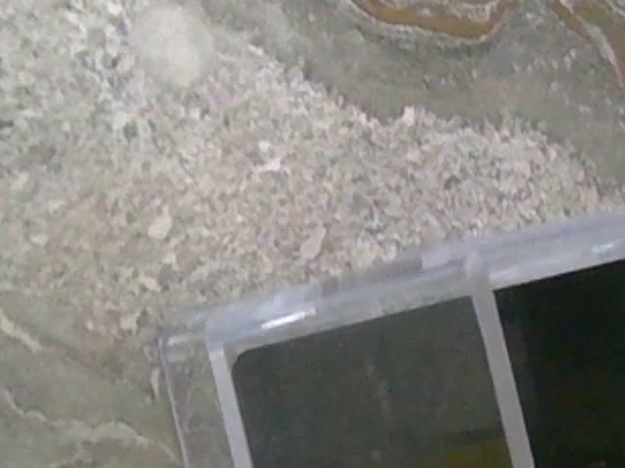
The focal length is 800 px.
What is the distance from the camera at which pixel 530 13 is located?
154 millimetres

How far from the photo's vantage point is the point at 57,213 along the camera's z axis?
0.349 ft

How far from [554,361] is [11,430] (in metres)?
0.066

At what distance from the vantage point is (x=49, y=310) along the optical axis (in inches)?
4.06

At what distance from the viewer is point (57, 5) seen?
0.371 ft

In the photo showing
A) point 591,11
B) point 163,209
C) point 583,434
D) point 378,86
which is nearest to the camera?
point 583,434

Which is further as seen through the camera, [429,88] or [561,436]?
[429,88]

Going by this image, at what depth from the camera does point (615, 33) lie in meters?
0.164

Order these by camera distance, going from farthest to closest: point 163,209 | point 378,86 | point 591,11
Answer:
1. point 591,11
2. point 378,86
3. point 163,209

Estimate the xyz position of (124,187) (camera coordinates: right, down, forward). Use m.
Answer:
(-0.025, -0.006, 0.111)

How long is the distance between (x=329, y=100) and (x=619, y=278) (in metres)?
0.058

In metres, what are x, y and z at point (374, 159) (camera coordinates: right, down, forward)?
(0.010, -0.012, 0.130)

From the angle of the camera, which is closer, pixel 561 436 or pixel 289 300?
pixel 561 436

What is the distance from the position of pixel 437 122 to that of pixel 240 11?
1.46 inches

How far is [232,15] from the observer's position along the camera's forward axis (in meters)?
0.125

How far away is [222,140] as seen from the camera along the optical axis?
119 mm

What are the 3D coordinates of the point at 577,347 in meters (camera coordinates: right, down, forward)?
(0.031, 0.013, 0.089)

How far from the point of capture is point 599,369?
0.088 m

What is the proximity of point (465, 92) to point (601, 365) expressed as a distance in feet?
0.221

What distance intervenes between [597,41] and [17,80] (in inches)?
4.35

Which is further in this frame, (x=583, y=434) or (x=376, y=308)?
(x=376, y=308)

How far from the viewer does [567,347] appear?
0.090 meters

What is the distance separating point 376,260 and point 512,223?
3.0 centimetres
